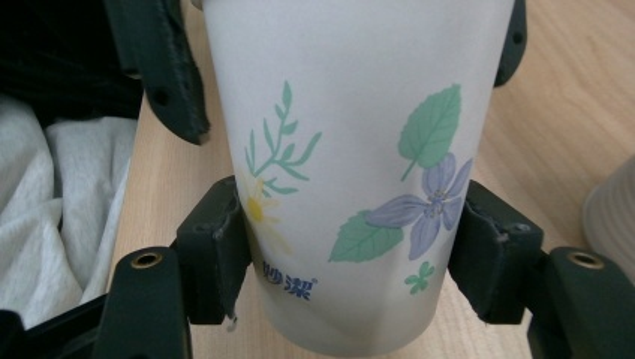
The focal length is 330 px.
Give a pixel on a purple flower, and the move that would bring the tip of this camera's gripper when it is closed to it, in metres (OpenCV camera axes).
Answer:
[418, 208], offset (0.011, -0.001, -0.049)

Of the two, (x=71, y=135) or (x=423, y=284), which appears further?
(x=71, y=135)

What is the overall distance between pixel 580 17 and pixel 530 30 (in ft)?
0.131

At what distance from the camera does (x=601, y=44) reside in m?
0.235

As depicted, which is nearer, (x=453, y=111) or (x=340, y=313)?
(x=453, y=111)

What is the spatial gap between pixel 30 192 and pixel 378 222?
26.1 centimetres

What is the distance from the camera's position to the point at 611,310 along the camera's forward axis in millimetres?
52

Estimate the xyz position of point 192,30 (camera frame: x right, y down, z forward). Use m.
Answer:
(-0.124, -0.148, 0.323)

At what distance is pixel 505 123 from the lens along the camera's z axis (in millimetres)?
210

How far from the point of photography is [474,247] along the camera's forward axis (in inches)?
3.05

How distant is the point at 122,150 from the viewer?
0.872 ft

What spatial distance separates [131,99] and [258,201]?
0.891 feet

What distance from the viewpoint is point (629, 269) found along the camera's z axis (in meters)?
0.144

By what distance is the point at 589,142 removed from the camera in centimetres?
19.3

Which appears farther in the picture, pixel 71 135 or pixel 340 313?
pixel 71 135

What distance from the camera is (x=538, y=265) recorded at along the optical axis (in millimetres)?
69

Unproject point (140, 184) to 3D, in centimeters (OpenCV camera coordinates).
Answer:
(-12.4, 0.4, 22.7)

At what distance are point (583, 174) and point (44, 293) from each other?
300mm
